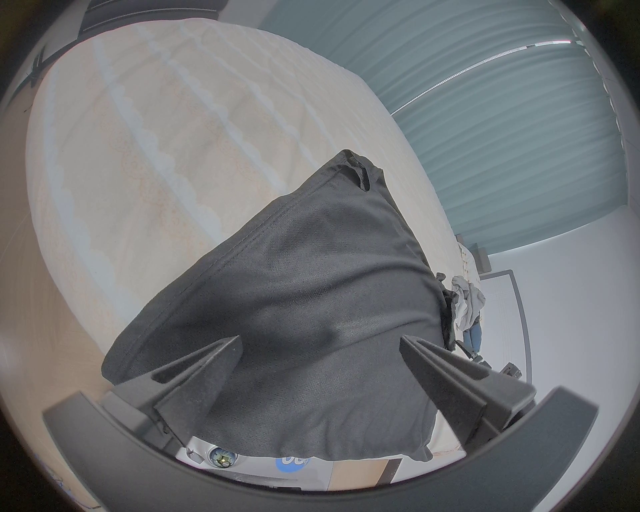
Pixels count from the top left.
Question: How far into the scene is the point at (245, 192), counting from the camera (centimetres)?
Answer: 13.2 cm, roughly.

Question: How far into the scene is the point at (445, 260), counting from the camera (centimetres)?
Answer: 59.3 cm, roughly.

Question: How far into the scene is the point at (435, 201), counting from the camera (centimetres)?
Answer: 85.8 cm, roughly.

